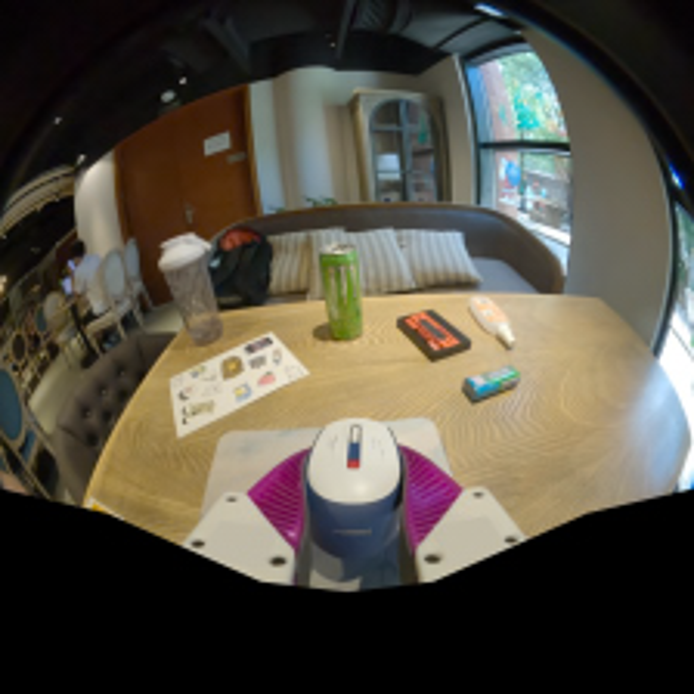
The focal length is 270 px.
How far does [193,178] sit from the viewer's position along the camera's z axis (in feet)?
7.441

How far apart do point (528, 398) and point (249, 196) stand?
10.184 ft

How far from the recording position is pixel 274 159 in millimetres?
2281

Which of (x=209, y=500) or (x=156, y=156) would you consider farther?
(x=156, y=156)

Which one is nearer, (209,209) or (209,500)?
(209,500)

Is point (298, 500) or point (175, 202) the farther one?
point (175, 202)

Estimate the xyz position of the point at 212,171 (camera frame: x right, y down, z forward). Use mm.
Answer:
(-1523, -1962, 2282)

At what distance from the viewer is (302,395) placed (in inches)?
14.29

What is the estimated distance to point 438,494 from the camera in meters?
0.095

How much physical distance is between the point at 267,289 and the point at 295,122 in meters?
2.186

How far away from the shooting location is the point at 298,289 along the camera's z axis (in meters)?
1.204

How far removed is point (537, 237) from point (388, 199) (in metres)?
1.707

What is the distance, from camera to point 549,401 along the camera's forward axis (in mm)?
293

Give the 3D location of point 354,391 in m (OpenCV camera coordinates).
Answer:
(0.010, 0.061, 0.360)

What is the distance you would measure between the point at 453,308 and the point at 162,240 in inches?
137.50

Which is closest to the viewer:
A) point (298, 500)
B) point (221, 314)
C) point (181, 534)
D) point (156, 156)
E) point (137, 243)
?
point (298, 500)

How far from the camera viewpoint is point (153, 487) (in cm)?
23.6

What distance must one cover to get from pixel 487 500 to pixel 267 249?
1.503m

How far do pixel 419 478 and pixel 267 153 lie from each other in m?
3.104

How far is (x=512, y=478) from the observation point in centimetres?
22.1

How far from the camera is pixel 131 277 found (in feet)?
7.784

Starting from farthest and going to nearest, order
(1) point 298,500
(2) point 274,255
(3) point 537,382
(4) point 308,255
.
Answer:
(2) point 274,255
(4) point 308,255
(3) point 537,382
(1) point 298,500

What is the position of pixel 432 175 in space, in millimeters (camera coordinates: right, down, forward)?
(926, -1871, 2426)
